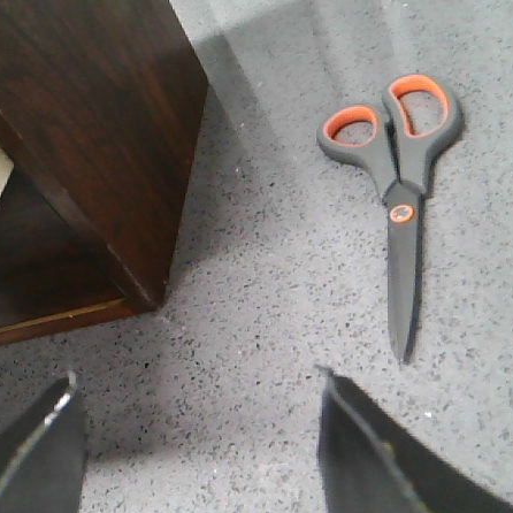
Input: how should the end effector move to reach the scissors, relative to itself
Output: Right by 9.4 cm; up by 2.5 cm; forward by 16.6 cm.
